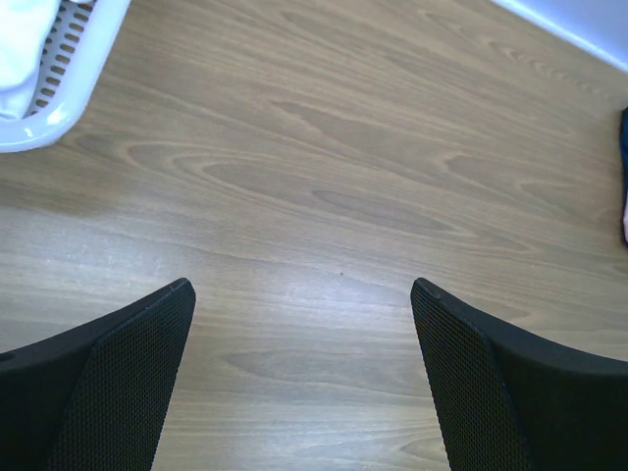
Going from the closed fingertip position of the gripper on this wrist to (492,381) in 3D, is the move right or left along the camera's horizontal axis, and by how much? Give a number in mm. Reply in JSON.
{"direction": "right", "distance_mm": 45}

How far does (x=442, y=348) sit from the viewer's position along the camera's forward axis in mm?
116

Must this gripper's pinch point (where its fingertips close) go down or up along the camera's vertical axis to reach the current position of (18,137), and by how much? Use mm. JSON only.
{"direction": "up", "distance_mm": 66}

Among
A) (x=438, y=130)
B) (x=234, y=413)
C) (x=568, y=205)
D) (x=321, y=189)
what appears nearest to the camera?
(x=234, y=413)

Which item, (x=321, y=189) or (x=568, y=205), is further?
(x=568, y=205)

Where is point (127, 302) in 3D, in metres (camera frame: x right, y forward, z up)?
(-0.136, 0.275, -0.045)

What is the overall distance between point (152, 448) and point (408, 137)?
13.92 inches

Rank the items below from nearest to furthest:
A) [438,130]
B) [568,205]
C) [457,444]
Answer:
[457,444]
[438,130]
[568,205]

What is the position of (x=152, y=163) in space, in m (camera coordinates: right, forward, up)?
(-0.127, 0.296, 0.059)

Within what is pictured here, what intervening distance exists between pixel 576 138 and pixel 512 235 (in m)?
0.19

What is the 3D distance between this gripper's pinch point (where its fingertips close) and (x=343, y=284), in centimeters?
19.3

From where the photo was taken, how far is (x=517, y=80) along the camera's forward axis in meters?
0.47

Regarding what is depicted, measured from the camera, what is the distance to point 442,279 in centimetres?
37.9

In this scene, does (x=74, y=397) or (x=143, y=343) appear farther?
(x=143, y=343)

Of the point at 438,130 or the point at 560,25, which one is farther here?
the point at 560,25

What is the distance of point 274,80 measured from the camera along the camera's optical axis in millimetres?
345

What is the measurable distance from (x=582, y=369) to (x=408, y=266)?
1.007 feet

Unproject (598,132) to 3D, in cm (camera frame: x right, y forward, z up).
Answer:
(37.8, 51.0, 14.4)

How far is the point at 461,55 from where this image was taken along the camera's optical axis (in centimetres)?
43.8

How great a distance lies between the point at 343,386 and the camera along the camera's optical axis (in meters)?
0.32

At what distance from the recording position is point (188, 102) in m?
0.31

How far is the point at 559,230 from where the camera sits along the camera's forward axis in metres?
0.45

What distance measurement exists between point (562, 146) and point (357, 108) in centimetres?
29.0

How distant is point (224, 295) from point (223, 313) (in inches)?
0.54

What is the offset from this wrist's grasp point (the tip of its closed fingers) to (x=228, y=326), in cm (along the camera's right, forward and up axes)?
(-6.2, 14.9, -4.8)

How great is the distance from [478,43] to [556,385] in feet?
1.62

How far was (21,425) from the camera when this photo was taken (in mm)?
64
